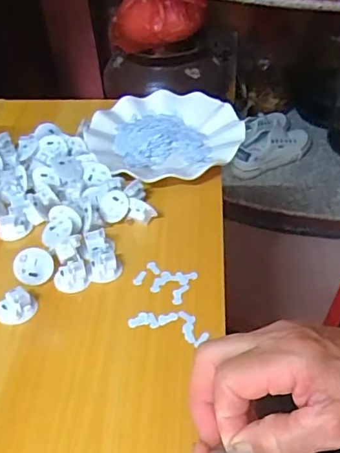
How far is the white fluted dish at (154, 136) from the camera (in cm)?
62.1
